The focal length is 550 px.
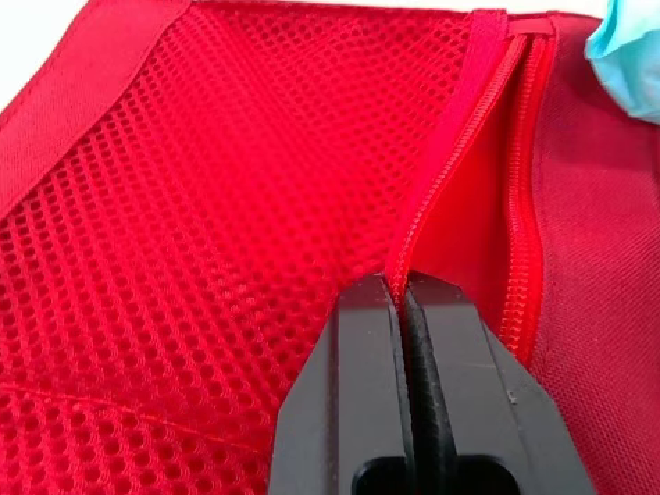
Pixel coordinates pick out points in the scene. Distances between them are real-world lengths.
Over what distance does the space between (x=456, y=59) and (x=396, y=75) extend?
0.053 feet

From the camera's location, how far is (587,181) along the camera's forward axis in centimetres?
12.1

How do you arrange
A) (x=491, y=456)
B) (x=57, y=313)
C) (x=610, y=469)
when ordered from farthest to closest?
(x=57, y=313), (x=610, y=469), (x=491, y=456)

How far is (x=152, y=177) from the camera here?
13.8 centimetres

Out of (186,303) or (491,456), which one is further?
(186,303)

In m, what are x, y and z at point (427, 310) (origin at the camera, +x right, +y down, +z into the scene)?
(0.014, 0.009, 0.075)

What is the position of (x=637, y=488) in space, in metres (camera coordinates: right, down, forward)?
(0.048, 0.038, 0.084)

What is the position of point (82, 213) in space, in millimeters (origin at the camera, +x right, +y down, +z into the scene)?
(-60, -8, 132)

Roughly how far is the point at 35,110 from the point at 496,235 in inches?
5.47

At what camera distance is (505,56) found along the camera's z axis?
0.431ft

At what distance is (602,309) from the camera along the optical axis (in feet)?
0.329

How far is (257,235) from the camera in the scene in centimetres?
12.0

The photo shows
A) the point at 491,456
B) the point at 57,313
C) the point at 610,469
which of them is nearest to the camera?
the point at 491,456

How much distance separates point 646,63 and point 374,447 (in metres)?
0.105

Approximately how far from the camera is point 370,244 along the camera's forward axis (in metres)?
0.114

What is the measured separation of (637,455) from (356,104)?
0.328 ft

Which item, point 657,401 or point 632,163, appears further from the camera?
point 632,163

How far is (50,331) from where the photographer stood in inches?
4.50

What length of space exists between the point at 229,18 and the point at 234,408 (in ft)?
0.404

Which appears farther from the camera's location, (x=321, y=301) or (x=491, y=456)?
(x=321, y=301)

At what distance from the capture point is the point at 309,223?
0.118m

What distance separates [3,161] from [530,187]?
138 millimetres

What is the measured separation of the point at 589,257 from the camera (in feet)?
0.351
